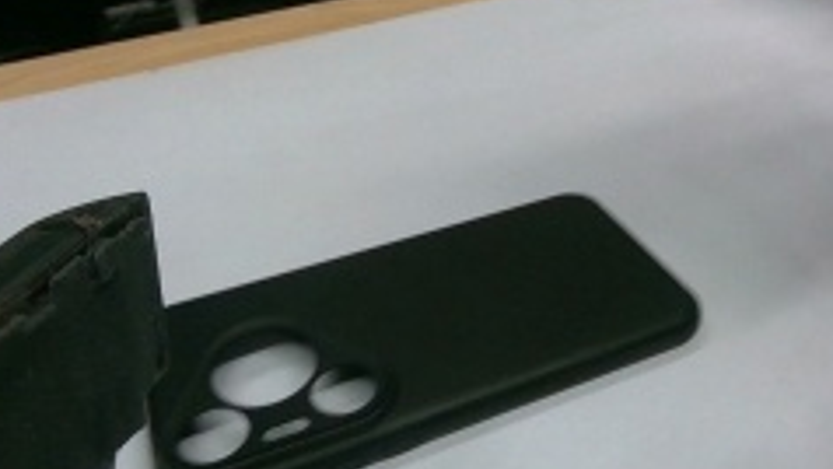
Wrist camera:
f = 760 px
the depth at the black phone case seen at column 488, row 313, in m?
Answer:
Around 0.235 metres.
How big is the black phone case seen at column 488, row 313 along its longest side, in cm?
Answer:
15.9 centimetres, roughly.
